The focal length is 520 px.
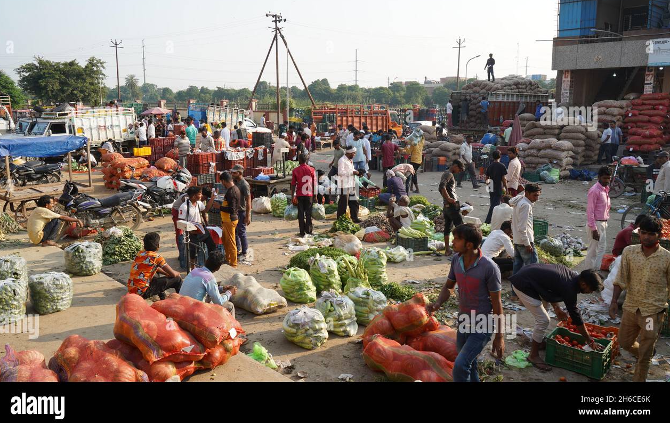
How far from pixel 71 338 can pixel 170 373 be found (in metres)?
0.90

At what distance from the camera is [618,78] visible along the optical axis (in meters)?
26.5

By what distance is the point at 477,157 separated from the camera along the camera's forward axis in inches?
774

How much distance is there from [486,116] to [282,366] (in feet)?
80.4

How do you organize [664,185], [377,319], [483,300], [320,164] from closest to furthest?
[483,300] < [377,319] < [664,185] < [320,164]

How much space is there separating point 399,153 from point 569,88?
12346 millimetres

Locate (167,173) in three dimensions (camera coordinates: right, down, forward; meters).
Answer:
(-4.83, -1.08, 15.01)

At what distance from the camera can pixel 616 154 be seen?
1992 cm

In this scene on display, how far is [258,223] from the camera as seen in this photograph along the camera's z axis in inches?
465

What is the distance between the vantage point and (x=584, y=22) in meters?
26.1

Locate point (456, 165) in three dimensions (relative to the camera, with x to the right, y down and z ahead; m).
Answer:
(2.14, -0.81, 9.20)

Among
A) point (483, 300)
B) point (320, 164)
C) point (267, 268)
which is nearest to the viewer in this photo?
point (483, 300)

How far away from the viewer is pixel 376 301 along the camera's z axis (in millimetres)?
6513

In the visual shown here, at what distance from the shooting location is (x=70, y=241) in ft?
32.9

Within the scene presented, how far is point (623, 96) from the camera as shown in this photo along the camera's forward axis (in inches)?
980

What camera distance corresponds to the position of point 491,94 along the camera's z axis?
89.4 feet

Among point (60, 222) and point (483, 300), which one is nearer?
point (483, 300)

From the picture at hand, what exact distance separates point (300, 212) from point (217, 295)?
15.8 feet

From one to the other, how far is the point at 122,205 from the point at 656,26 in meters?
25.7

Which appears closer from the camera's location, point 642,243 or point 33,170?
point 642,243

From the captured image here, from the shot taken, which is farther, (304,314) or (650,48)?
(650,48)

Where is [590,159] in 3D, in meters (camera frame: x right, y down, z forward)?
(9.46, -1.95, 19.43)

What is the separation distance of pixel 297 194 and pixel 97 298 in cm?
432
